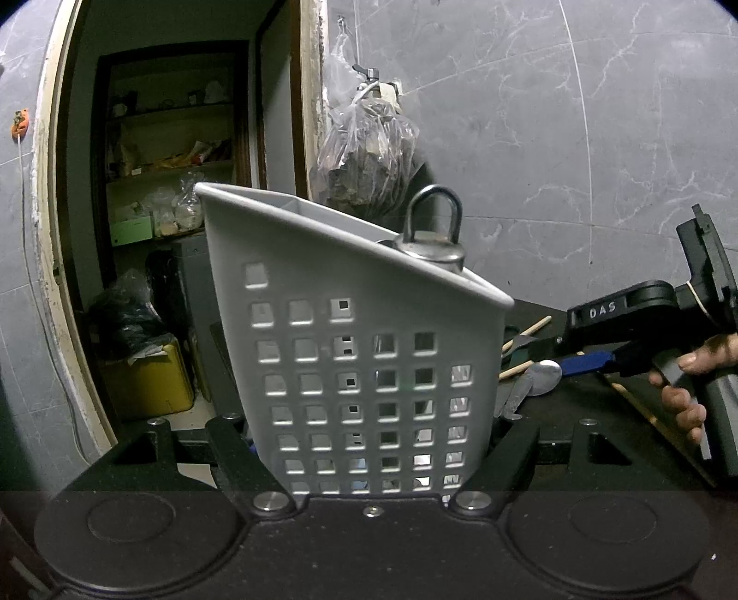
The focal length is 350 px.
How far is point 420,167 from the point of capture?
0.718m

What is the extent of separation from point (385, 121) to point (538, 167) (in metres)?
0.303

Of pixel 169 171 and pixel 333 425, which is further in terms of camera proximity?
pixel 169 171

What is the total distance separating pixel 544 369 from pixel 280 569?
0.312 m

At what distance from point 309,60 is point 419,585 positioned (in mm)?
1061

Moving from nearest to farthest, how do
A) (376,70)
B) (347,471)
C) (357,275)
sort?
(357,275), (347,471), (376,70)

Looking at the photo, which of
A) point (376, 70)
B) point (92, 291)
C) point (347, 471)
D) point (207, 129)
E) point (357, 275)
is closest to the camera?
point (357, 275)

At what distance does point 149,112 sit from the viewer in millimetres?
1408

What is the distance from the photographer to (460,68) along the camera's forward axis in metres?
0.539

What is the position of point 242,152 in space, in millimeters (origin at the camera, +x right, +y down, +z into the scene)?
(-769, -982, 1753)

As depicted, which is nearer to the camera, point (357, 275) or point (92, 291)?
point (357, 275)

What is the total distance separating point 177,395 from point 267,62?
5.989 feet

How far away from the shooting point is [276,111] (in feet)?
4.769

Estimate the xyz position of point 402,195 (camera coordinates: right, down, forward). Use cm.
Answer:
(5.6, -24.2, 64.3)

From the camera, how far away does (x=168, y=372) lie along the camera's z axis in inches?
57.44

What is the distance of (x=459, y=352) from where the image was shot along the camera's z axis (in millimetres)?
96

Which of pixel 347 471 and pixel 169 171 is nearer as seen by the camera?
pixel 347 471

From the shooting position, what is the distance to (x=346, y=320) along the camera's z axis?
93mm

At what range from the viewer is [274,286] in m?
0.089

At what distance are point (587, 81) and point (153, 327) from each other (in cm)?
181.6

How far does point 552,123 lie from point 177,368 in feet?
5.633

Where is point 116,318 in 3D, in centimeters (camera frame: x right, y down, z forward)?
(-123.6, -0.8, 133.0)

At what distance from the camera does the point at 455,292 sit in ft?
0.293
